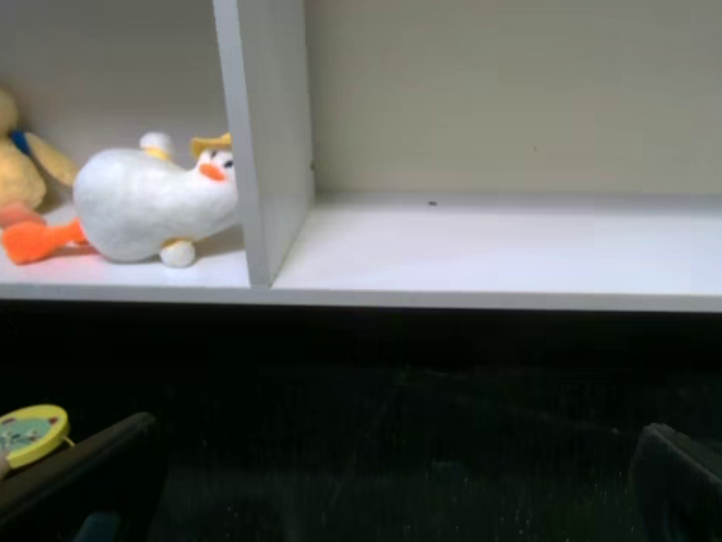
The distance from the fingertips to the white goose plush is 11 inches.
